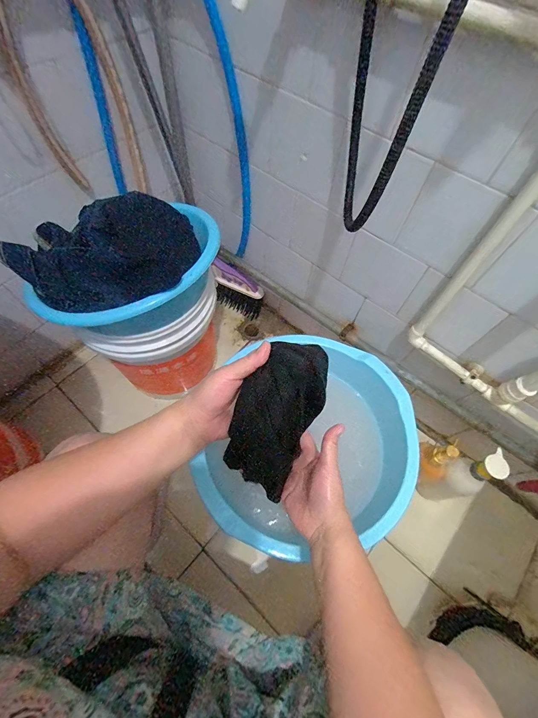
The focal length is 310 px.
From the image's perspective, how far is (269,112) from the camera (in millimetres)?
557

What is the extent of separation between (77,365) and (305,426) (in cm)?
81.3

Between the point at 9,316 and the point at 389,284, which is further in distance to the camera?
the point at 9,316

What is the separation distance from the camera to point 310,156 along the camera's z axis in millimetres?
560

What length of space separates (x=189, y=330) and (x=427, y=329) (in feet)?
1.55

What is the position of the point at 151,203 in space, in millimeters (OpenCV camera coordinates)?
(-223, -293, 591)

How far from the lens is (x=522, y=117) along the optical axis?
356mm

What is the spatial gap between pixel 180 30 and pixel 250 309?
0.63m

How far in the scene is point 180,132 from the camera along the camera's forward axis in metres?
0.71

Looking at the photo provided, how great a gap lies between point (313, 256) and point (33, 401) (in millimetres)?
841

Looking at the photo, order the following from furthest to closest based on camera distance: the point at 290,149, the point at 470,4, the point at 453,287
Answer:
1. the point at 290,149
2. the point at 453,287
3. the point at 470,4

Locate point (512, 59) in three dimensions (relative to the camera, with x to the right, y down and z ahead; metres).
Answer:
(0.256, -0.315, 0.330)

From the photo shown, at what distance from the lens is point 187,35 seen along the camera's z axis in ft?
1.88

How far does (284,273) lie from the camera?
85.0 centimetres

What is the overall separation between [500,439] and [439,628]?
0.44 meters

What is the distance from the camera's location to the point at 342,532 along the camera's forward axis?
33.3 centimetres

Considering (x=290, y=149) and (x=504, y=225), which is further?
(x=290, y=149)

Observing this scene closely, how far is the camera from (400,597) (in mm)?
724

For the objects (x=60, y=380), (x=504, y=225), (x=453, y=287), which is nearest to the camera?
(x=504, y=225)

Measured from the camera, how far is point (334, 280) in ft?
2.44

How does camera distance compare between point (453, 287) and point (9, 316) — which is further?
point (9, 316)

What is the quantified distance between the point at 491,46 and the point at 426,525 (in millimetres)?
890

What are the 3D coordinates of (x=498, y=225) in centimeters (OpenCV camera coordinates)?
(31.2, -18.1, 42.4)
